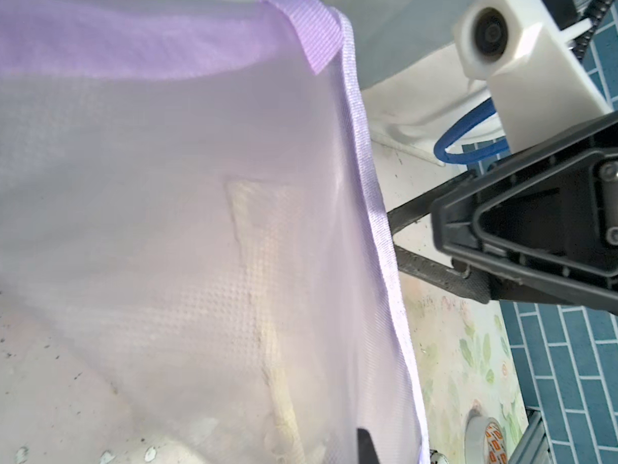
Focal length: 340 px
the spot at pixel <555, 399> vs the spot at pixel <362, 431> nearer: the spot at pixel <362, 431>
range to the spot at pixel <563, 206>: 0.115 m
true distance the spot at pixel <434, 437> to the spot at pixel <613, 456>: 0.498 m
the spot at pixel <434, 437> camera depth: 0.404 m
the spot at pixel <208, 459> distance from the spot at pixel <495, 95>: 0.258 m
